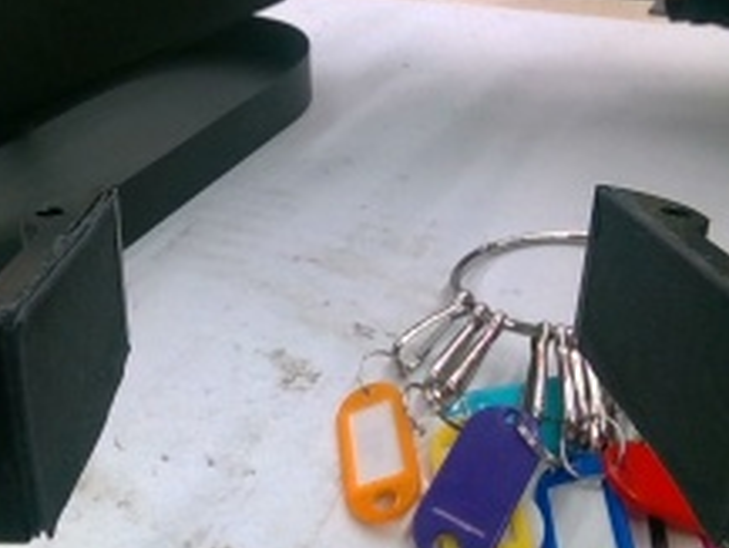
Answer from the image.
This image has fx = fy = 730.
quick check: the point at (8, 62) or the key tags located at (485, 482) closer to cam?

The key tags located at (485, 482)

From where this photo was taken, how far away is the point at (354, 341)? Roughly is fine.

26 cm

Please tell me the depth of the point at (613, 95) as seen from the camera. Roughly is fine.

42 cm

Tell me whether the point at (263, 405) is closer to the camera than the point at (371, 213). Reply YES or NO.

YES

How far away from the viewer does the point at (340, 425) sit? Roughly is fine.

22 cm

